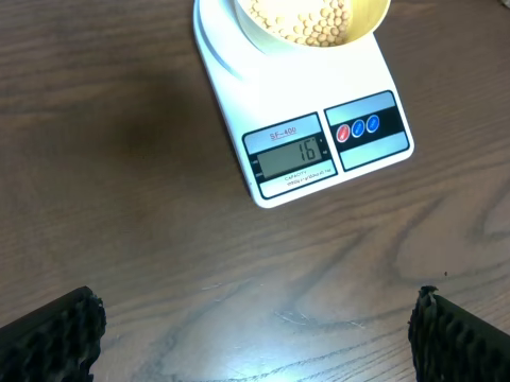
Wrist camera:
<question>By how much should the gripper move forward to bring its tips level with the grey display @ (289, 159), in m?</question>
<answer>Around 0.191 m forward.</answer>
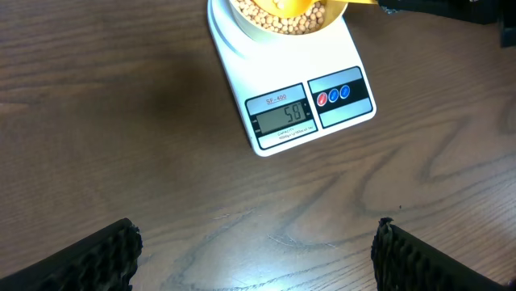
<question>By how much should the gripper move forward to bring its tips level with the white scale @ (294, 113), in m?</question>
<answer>Around 0.198 m forward.</answer>
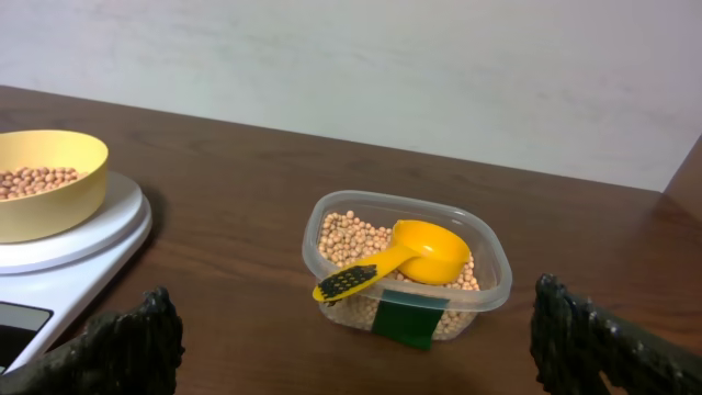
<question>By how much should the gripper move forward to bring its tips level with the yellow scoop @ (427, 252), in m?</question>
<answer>Around 0.170 m forward.</answer>
